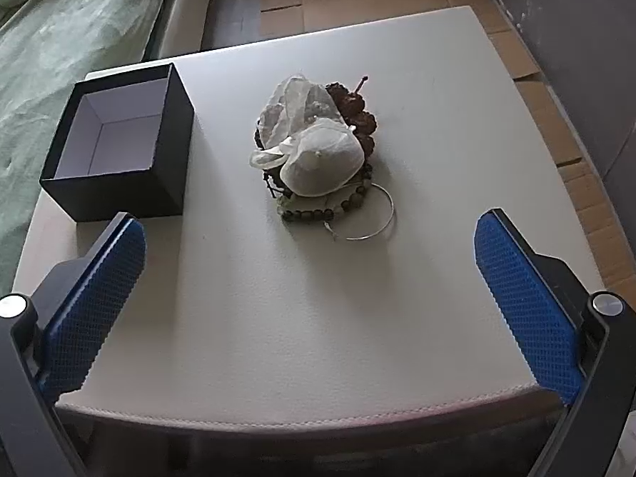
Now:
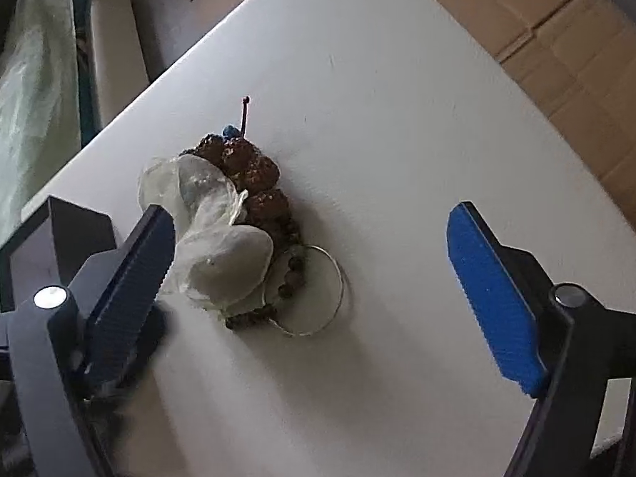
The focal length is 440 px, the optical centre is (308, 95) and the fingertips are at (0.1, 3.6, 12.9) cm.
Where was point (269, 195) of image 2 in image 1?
[367, 137]
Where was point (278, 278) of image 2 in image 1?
[344, 195]
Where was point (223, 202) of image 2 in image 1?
[336, 125]
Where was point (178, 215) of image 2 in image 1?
[295, 121]
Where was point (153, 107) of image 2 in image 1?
[250, 59]
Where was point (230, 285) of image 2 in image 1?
[315, 181]
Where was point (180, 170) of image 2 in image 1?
[310, 92]
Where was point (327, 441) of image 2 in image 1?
[341, 325]
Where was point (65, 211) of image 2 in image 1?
[177, 82]
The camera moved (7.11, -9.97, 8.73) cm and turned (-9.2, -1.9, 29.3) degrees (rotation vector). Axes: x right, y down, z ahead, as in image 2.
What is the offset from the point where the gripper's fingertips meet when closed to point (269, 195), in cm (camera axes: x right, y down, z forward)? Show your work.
Same point in image 1: (367, 137)
Lens distortion: small
Corrected for the turn = (367, 137) rotated by (9.2, 1.9, -29.3) degrees = (377, 31)
Parallax in y = 31 - 195 = -164 px
Pixels from centre = 31 - 95 = -64 px
Depth = (focal length × move down - pixels from centre × move ahead) / parallax = (440 × (-9.97) - (-64) × 8.73) / (-164) = (-4386.8 - (-558.72)) / (-164) = -3828.08 / (-164) = 23.3 cm
Right of the camera = (x - centre x) × depth / focal length = (269 - 308) × 23.3 / 440 = -2.1 cm
Down from the camera = (y - centre y) × depth / focal length = (195 - 95) × 23.3 / 440 = 5.3 cm
Offset = (right, down, depth) - fingertips = (-2.1, 5.3, 23.3) - (0.1, 3.6, 12.9) = (-2.2, 1.7, 10.4) cm
Would the fingertips close on that exact spot? no
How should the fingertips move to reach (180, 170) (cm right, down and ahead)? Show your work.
Same point in image 1: (310, 92)
Lens distortion: small
Corrected for the turn = (310, 92) rotated by (9.2, 1.9, -29.3) degrees = (304, 19)
Parallax in y = 19 - 170 = -151 px
Pixels from centre = 19 - 95 = -76 px
Depth = (focal length × move down - pixels from centre × move ahead) / parallax = (440 × (-9.97) - (-76) × 8.73) / (-151) = (-4386.8 - (-663.48)) / (-151) = -3723.32 / (-151) = 24.7 cm
Right of the camera ≈ -7.5 cm
Down from the camera ≈ 4.4 cm
Offset = (right, down, depth) - fingertips = (-7.5, 4.4, 24.7) - (0.1, 3.6, 12.9) = (-7.6, 0.8, 11.8) cm
Would the fingertips close on that exact spot? no
